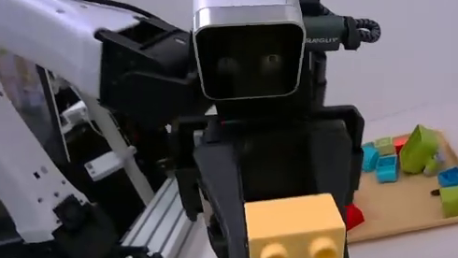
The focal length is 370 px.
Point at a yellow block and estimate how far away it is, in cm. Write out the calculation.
Pixel: (293, 257)
Opposite edges: (250, 256), (345, 244)
Size in pixels = sqrt((345 - 250)**2 + (256 - 244)**2) = 96 px
Physical size ~ 3.1 cm
Depth = focal length * physical size / size in pixels = 370 * 3.1 / 96 = 11.9 cm
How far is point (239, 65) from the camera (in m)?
0.149
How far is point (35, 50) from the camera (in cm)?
26.5
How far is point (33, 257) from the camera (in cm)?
40.5
